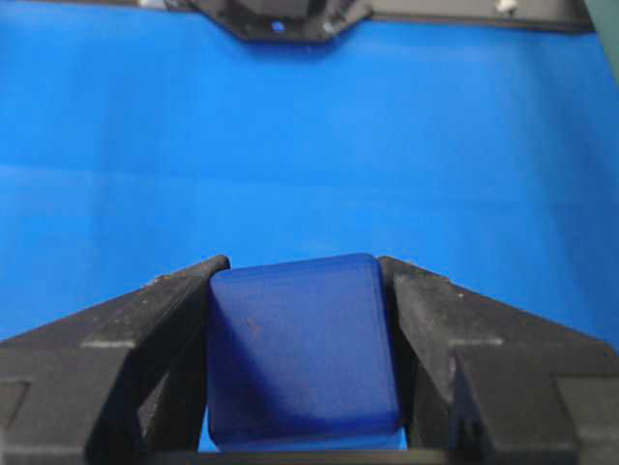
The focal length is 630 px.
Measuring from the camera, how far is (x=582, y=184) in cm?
58.9

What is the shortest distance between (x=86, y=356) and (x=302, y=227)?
45.3 centimetres

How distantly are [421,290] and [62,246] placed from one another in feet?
1.442

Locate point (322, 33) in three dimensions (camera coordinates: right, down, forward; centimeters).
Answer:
(1.9, -21.6, 65.5)

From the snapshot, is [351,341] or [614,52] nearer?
[351,341]

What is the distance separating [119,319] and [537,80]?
25.50 inches

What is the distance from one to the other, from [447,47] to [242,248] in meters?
0.337

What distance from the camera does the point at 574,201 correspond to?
57.8 cm

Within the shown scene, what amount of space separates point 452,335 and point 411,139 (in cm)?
52.8

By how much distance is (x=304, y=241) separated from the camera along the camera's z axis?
529 mm

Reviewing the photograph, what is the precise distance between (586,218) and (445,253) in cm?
14.2

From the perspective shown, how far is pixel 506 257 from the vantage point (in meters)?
0.540

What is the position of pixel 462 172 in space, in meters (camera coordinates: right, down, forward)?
(0.147, -0.063, 0.587)

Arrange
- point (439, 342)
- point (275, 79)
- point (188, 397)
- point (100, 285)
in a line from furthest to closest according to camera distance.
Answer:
point (275, 79), point (100, 285), point (188, 397), point (439, 342)

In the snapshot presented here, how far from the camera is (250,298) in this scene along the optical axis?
123mm

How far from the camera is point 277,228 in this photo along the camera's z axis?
53.4 centimetres

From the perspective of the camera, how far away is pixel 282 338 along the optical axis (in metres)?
0.118

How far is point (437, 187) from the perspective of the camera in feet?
1.886

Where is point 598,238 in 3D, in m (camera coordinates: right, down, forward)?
(0.260, -0.002, 0.556)

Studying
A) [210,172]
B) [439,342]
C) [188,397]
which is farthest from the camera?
[210,172]

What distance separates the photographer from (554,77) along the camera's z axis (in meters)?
0.664

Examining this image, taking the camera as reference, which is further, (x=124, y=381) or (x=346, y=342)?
(x=346, y=342)

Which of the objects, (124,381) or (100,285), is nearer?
(124,381)
